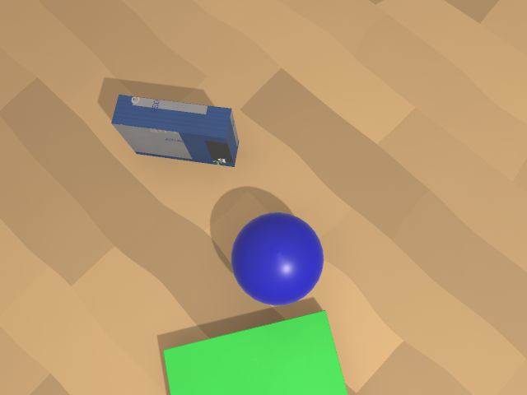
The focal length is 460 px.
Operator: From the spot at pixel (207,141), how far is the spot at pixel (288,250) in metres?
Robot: 0.104 m
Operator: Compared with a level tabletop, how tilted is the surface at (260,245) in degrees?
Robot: 21°
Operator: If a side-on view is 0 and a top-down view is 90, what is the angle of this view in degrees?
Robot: 74°
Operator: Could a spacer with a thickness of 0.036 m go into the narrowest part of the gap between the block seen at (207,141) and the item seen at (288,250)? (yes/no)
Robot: Yes
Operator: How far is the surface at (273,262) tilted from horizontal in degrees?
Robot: 12°
